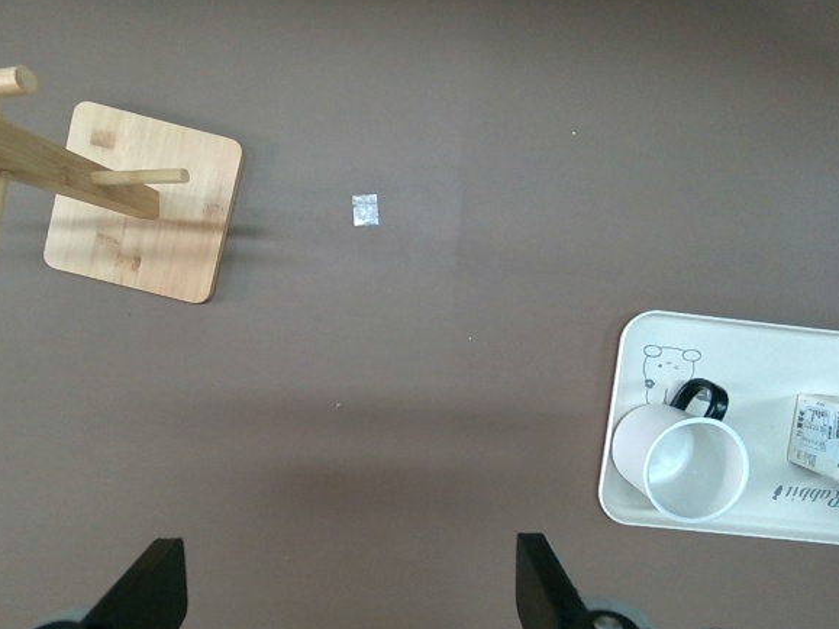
**Question:** How far are the gripper fingertips from the small pale scrap at (364, 203)?
**Answer:** About 16.9in.

